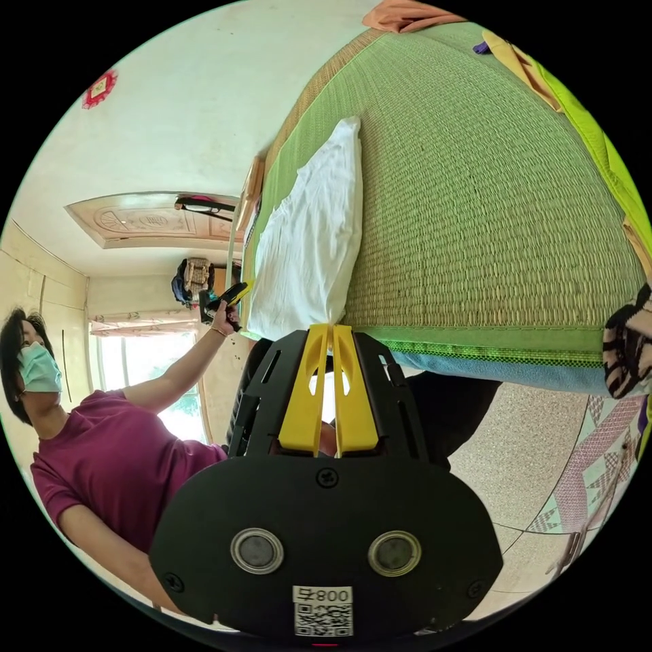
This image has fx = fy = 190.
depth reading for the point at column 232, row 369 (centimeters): 287
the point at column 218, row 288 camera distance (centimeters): 219
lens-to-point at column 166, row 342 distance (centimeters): 239
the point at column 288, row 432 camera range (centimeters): 6
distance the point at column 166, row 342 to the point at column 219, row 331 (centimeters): 295
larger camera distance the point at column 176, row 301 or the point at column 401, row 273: point at column 176, row 301
